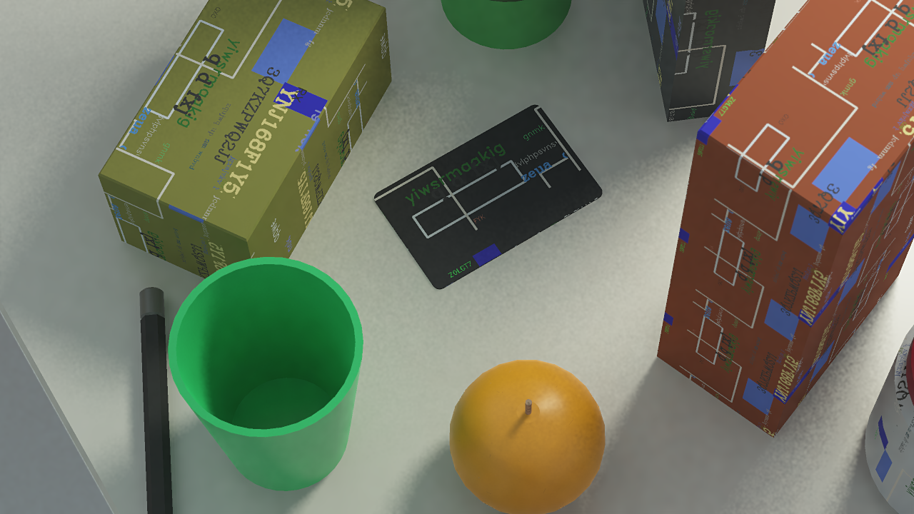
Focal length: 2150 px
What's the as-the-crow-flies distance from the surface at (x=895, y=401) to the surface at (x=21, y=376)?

About 98.8 cm.

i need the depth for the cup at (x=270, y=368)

About 88.4 cm.

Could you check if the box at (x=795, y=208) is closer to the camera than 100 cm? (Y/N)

Y.

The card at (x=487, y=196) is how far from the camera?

About 93.1 cm.

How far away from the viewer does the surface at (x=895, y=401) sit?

About 80.9 cm.

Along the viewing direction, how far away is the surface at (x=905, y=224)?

About 83.0 cm.

